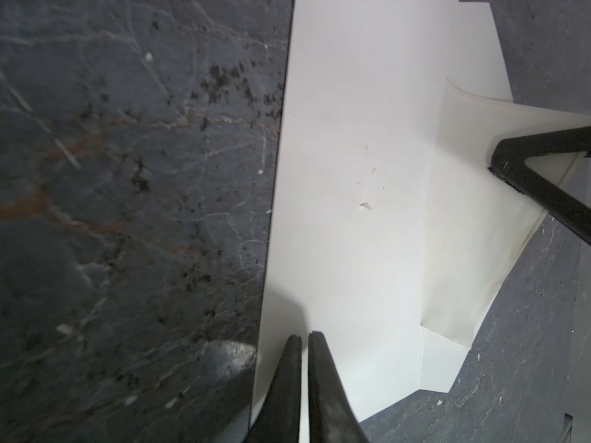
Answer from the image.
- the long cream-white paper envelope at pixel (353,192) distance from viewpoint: 10.4 centimetres.
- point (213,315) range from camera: 8.2 centimetres.
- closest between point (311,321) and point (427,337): Point (311,321).
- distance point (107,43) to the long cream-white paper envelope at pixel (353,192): 8.8 centimetres.
